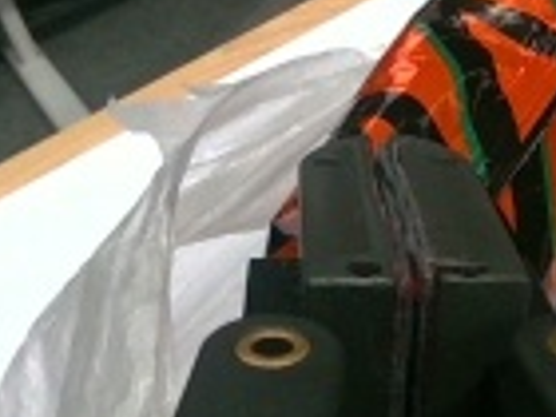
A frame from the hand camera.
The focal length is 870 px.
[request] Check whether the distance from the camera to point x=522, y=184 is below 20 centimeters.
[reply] yes
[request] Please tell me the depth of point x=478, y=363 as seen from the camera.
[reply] 8.0 centimeters
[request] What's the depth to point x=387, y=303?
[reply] 7.9 centimeters
